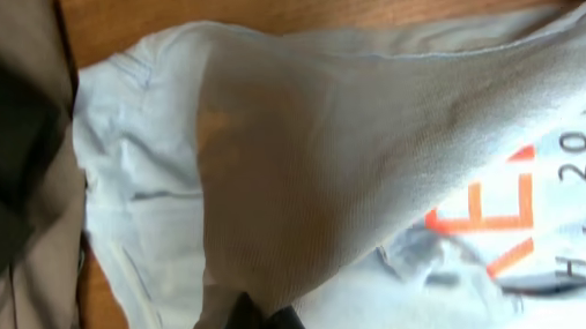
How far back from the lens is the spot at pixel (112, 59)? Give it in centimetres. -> about 21.1 cm
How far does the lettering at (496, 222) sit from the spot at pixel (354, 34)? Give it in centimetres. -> about 12.9 cm
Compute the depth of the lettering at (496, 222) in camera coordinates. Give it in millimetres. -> about 214 mm
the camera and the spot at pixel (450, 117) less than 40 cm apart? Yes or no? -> yes
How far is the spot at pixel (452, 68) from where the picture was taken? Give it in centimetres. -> about 20.0 cm
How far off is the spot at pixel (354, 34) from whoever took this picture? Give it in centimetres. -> about 20.0 cm
